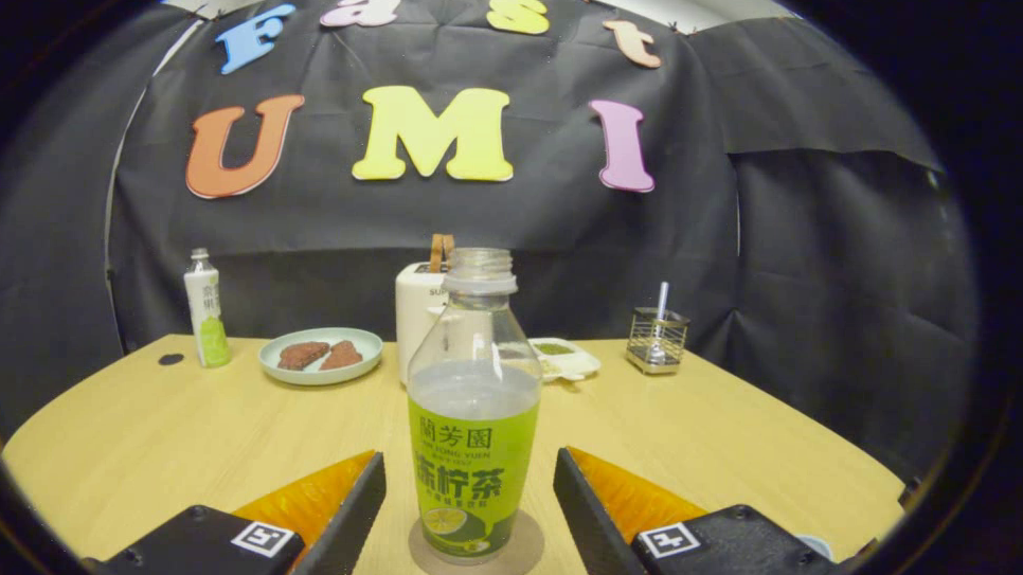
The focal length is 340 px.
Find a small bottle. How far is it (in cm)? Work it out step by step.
Pixel: (472, 364)
Opposite edges: (409, 405), (538, 405)
Apparent size = 538 − 409 = 129 px
Real size ≈ 5.3 cm
Depth = focal length × real size / apparent size = 340 × 5.3 / 129 = 14.0 cm
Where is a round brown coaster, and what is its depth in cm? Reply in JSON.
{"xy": [515, 560], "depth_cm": 16.8}
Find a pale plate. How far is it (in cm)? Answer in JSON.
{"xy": [331, 335], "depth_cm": 55.7}
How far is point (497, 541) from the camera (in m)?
0.159
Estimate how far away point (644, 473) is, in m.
0.261
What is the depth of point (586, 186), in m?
0.650
